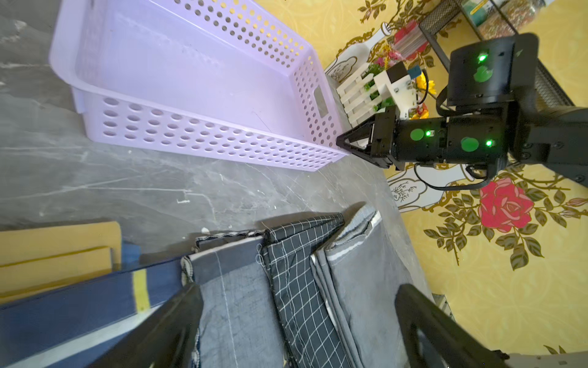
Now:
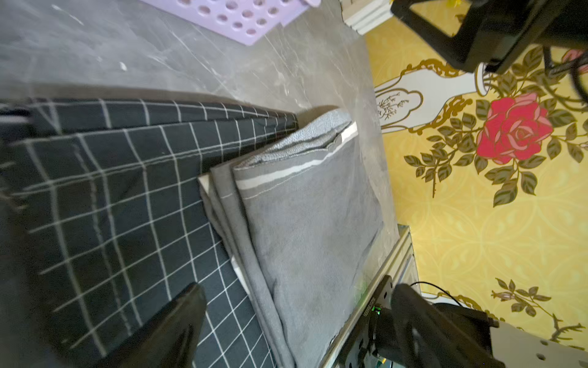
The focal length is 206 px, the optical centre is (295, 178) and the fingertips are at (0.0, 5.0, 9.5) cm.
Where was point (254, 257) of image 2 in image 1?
[337, 300]
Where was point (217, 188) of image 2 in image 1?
[319, 260]
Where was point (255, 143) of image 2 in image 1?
[328, 235]
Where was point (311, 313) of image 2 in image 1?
[373, 346]
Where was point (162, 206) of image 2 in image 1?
[300, 270]
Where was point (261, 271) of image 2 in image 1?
[342, 309]
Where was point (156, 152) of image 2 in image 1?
[298, 245]
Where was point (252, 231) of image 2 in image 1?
[336, 285]
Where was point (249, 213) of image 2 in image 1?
[334, 274]
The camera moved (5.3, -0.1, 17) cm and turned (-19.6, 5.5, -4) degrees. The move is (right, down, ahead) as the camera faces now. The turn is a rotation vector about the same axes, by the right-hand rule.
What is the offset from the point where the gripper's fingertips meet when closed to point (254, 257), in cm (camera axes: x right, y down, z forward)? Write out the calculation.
Same point in image 1: (337, 300)
Lens distortion: small
Without the rotation = (337, 300) rotated by (19.6, -5.5, 4) degrees = (308, 219)
Parallax in x = 308 − 254 = 54 px
Pixels from centre = 308 − 295 = 13 px
Depth = (focal length × move right − pixels from centre × move ahead) / parallax = (206 × 5.3 − 13 × 17) / 54 = (1091.8 − 221) / 54 = 870.8 / 54 = 16.1 cm
Right of the camera ≈ -3.2 cm
Down from the camera ≈ 5.8 cm
From the fingertips = (right, down, depth) − fingertips = (-3.2, 5.8, 16.1) − (0.0, 5.0, 9.5) = (-3.2, 0.8, 6.6) cm
Would closing now pinch that exact spot? no
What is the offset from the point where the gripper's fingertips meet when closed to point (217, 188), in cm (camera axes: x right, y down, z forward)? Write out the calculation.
Same point in image 1: (319, 260)
Lens distortion: small
Without the rotation = (319, 260) rotated by (19.6, -5.5, 4) degrees = (295, 186)
Parallax in x = 295 − 217 = 78 px
Pixels from centre = 295 − 295 = 0 px
Depth = (focal length × move right − pixels from centre × move ahead) / parallax = (206 × 5.3 − 0 × 17) / 78 = (1091.8 − 0) / 78 = 1091.8 / 78 = 14.0 cm
Right of the camera = (x − centre x) × depth / focal length = (217 − 295) × 14.0 / 206 = -5.3 cm
Down from the camera = (y − centre y) × depth / focal length = (188 − 178) × 14.0 / 206 = 0.7 cm
From the fingertips = (right, down, depth) − fingertips = (-5.3, 0.7, 14.0) − (0.0, 5.0, 9.5) = (-5.3, -4.3, 4.5) cm
Would closing now pinch that exact spot? no
